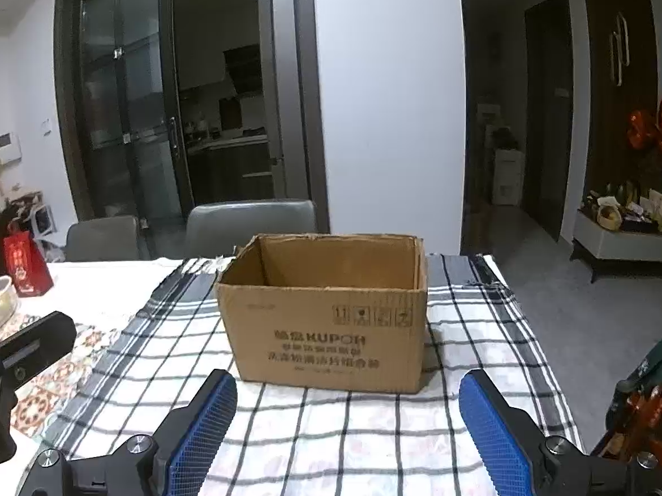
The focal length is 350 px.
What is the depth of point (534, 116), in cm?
271.9
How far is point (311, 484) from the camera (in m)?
0.305
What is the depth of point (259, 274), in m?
0.503
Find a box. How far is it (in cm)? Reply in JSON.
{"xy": [329, 311], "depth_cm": 35.8}
